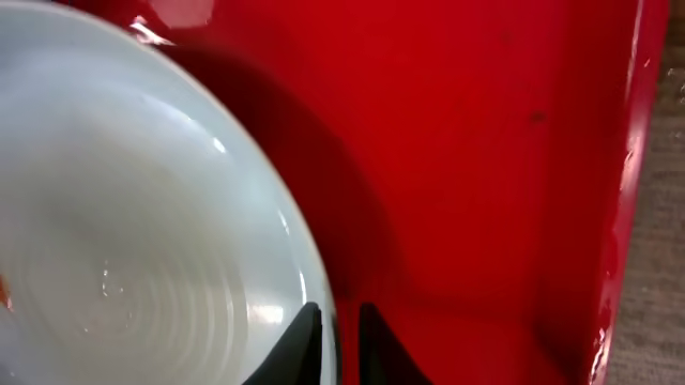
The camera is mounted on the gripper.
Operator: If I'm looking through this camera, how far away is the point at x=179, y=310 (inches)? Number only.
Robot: 4.9
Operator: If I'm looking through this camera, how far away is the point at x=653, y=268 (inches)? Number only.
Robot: 3.6
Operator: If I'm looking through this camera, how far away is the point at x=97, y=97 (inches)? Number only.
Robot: 4.4
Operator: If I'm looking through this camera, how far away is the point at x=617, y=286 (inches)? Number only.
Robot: 3.7
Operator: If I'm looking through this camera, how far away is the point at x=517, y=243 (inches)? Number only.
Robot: 3.8
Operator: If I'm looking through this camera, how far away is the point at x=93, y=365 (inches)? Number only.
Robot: 5.4
